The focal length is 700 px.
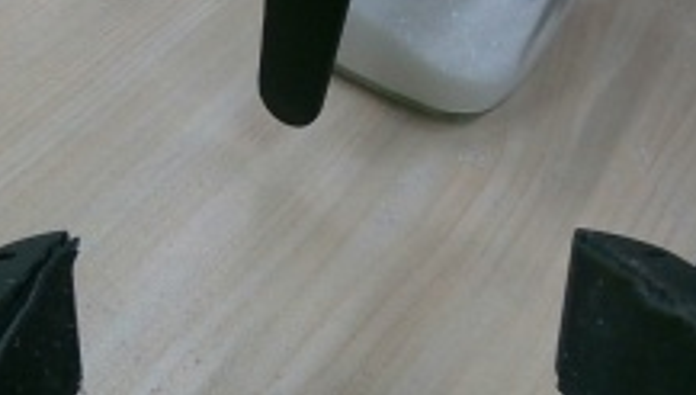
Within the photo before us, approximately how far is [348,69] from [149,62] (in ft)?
0.177

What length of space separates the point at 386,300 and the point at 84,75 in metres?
0.099

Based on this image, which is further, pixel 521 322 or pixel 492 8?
pixel 492 8

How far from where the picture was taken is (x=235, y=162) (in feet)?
0.558

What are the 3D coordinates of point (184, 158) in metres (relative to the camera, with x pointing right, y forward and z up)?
(-0.040, 0.168, 0.009)

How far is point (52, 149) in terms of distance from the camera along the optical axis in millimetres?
164

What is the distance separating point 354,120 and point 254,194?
3.6 centimetres

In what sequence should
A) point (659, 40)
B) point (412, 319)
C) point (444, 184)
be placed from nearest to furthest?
point (412, 319) < point (444, 184) < point (659, 40)

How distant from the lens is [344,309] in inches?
5.93

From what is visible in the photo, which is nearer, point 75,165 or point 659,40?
point 75,165

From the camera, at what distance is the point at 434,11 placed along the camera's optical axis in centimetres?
17.9

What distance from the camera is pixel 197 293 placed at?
147 millimetres

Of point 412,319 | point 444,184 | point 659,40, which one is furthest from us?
point 659,40

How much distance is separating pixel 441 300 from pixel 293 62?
6.0 centimetres

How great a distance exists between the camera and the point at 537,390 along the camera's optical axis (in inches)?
5.77

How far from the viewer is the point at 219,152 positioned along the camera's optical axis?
0.171 meters

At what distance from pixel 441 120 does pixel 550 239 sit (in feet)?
0.138

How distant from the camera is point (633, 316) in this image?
84 millimetres

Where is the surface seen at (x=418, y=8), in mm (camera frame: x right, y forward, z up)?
(17, 179, 47)

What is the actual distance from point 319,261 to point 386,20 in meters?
0.065

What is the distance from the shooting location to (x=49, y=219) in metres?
0.152

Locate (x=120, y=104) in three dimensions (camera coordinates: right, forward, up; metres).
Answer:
(-0.059, 0.176, 0.024)

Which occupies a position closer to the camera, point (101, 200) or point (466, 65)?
point (101, 200)
